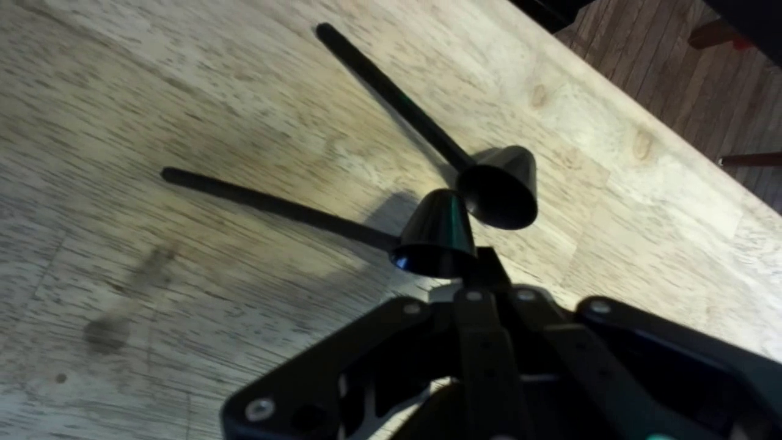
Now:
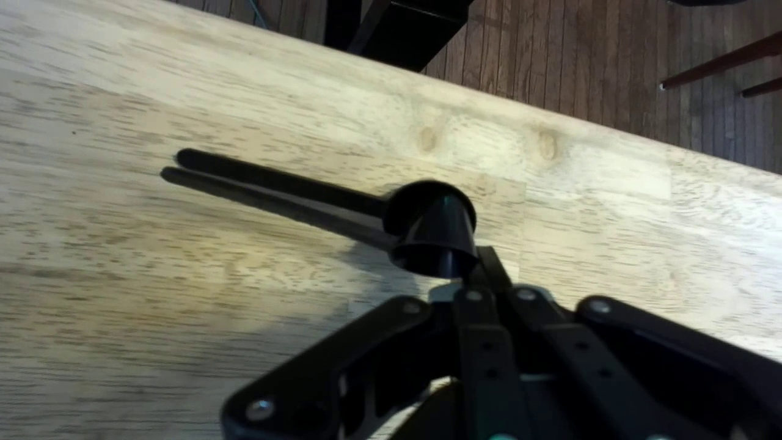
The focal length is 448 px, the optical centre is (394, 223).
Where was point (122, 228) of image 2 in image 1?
[251, 69]
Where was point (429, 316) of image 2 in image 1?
on the gripper
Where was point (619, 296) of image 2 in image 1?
[654, 308]
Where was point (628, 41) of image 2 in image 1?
[704, 107]
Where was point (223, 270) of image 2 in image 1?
[323, 142]
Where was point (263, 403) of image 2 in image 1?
on the gripper
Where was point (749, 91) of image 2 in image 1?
out of view
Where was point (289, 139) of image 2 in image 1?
[419, 47]
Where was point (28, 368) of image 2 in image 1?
[134, 161]
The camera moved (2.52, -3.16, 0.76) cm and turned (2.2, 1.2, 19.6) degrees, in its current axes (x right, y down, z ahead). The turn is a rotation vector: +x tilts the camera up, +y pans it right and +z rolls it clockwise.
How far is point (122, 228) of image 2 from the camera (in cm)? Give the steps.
Same point in image 1: (251, 69)
Lens distortion: small
Without the rotation = (251, 69) rotated by (-2.2, -1.2, -19.6) degrees = (202, 145)
Disparity in y = 145 - 228 = -83 px
Pixels from centre = 145 - 223 = -78 px
Depth = (focal length × move down - pixels from centre × move ahead) / disparity = (448 × (-3.16) - (-78) × 0.76) / (-83) = (-1415.68 - (-59.28)) / (-83) = -1356.4 / (-83) = 16.3 cm
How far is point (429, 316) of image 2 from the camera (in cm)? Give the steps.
Same point in image 1: it moves with the camera, so can't triangulate
Estimated depth ≈ 12.2 cm
